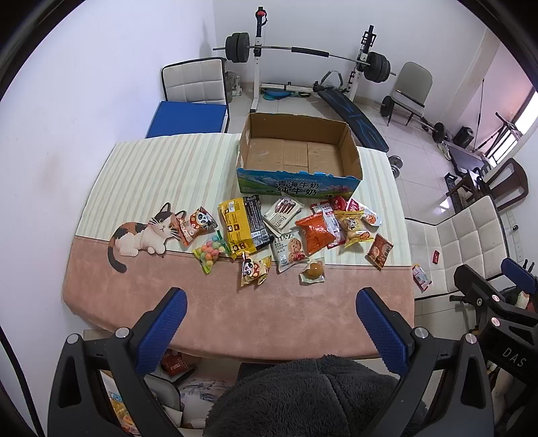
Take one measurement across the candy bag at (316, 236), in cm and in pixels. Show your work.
Physical size ≈ 9.4 cm
Opposite edges: (306, 217), (322, 247)
Size in pixels = √((322 − 306)² + (247 − 217)²) = 34 px
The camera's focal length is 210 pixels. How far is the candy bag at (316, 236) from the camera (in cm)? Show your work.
Depth = focal length × physical size / size in pixels = 210 × 9.4 / 34 = 58.1 cm
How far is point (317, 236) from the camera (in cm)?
55.0
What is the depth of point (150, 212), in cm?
60.6
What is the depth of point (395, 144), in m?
1.74
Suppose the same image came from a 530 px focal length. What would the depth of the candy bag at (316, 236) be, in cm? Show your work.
Depth = focal length × physical size / size in pixels = 530 × 9.4 / 34 = 146.5 cm
